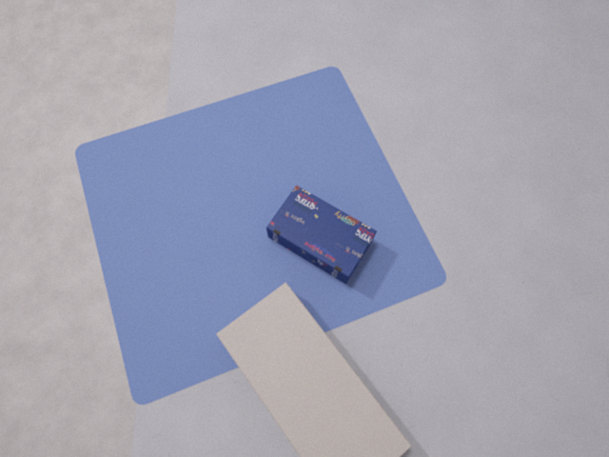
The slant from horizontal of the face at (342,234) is 0 deg.
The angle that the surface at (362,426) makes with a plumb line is 90 deg.
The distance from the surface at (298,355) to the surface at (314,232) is 11.7cm.
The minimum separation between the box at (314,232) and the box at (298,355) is 3.5cm.
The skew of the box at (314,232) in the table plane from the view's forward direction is 59 deg.
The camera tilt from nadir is 21 deg.
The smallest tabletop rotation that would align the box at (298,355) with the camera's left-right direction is 52 deg.
